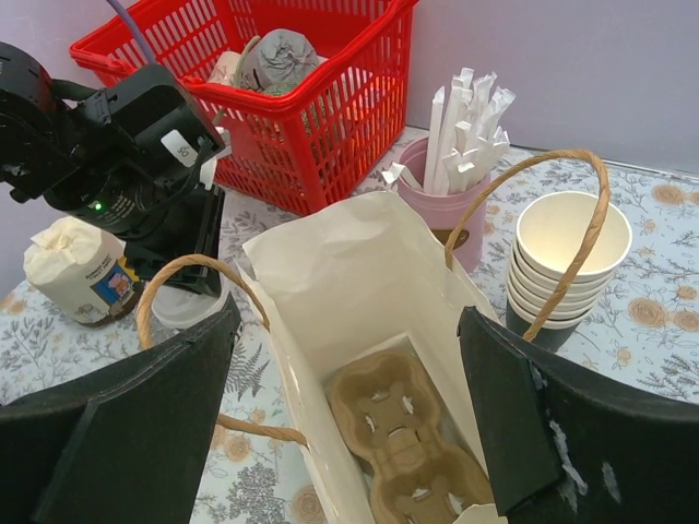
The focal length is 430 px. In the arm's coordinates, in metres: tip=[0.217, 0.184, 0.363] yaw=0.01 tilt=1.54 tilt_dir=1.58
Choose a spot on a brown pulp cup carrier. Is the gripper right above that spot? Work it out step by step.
Brown pulp cup carrier: at (430, 507)
Spot straight below the gripper: (412, 501)
Gap right in the picture ≈ 0.017 m
Gap up in the picture ≈ -0.005 m
Picture right, in the arm's axes = (cos(yaw), sin(yaw)) = (cos(0.01), sin(0.01)) = (1.000, 0.010)
Picture up, in the arm's axes = (-sin(yaw), cos(yaw)) = (-0.010, 1.000)
Move = gap right · picture right + gap up · picture up = 0.017 · (1.000, 0.010) + (-0.005) · (-0.010, 1.000) = (0.017, -0.005) m
New position = tip + move = (0.217, 0.184) + (0.017, -0.005) = (0.234, 0.179) m
Length of the move = √(0.017² + (-0.005)²) = 0.018 m
Lined up (within 0.02 m)? 0.018 < 0.02, so yes
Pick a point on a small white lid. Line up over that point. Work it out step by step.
Small white lid: at (178, 308)
Spot straight below the gripper: (412, 501)
Gap right in the picture ≈ -0.227 m
Gap up in the picture ≈ 0.173 m
Picture right, in the arm's axes = (cos(yaw), sin(yaw)) = (cos(0.01), sin(0.01)) = (1.000, 0.010)
Picture up, in the arm's axes = (-sin(yaw), cos(yaw)) = (-0.010, 1.000)
Move = gap right · picture right + gap up · picture up = -0.227 · (1.000, 0.010) + 0.173 · (-0.010, 1.000) = (-0.229, 0.171) m
New position = tip + move = (0.217, 0.184) + (-0.229, 0.171) = (-0.012, 0.355) m
Length of the move = √((-0.229)² + 0.171²) = 0.286 m
Lined up before the move (within 0.02 m)? 0.286 ≥ 0.02, so no
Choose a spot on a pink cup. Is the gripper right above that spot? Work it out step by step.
Pink cup: at (442, 212)
Spot straight below the gripper: (412, 501)
Gap right in the picture ≈ 0.064 m
Gap up in the picture ≈ 0.255 m
Picture right, in the arm's axes = (cos(yaw), sin(yaw)) = (cos(0.01), sin(0.01)) = (1.000, 0.010)
Picture up, in the arm's axes = (-sin(yaw), cos(yaw)) = (-0.010, 1.000)
Move = gap right · picture right + gap up · picture up = 0.064 · (1.000, 0.010) + 0.255 · (-0.010, 1.000) = (0.061, 0.256) m
New position = tip + move = (0.217, 0.184) + (0.061, 0.256) = (0.278, 0.440) m
Length of the move = √(0.061² + 0.256²) = 0.263 m
Lined up (within 0.02 m)? 0.263 ≥ 0.02, so no
